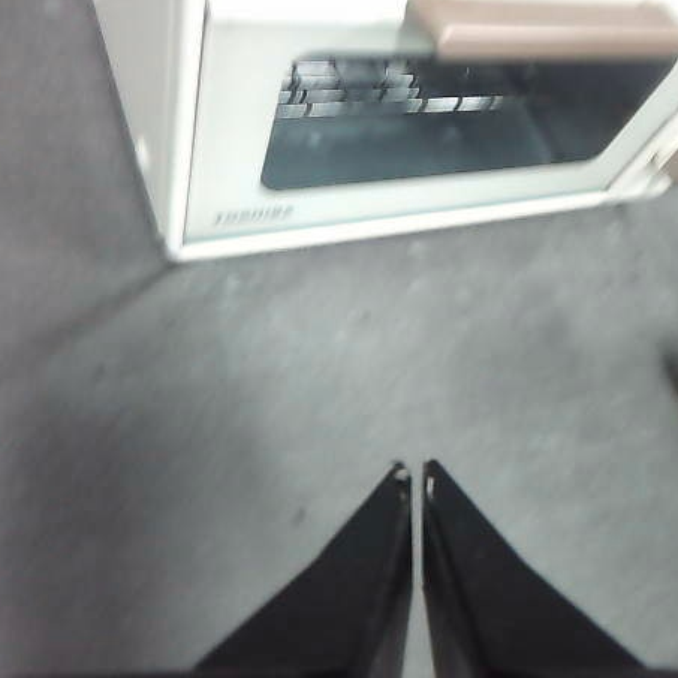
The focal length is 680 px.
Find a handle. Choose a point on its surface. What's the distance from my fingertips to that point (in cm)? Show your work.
Where the fingertips would meet: at (418, 457), depth ~ 13.3 cm
Handle: at (469, 27), depth ~ 24.6 cm
Ahead = object depth - fingertip depth = 24.6 - 13.3 = 11.3 cm
Right of the fingertips ~ 1.8 cm
Down from the fingertips ~ -13.2 cm
Total distance = sqrt(ahead**2 + right**2 + down**2) = sqrt(11.3**2 + 1.8**2 + (-13.2)**2) = 17.5 cm
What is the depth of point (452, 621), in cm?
7.8
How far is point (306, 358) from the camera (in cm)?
38.0
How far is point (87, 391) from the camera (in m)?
0.331
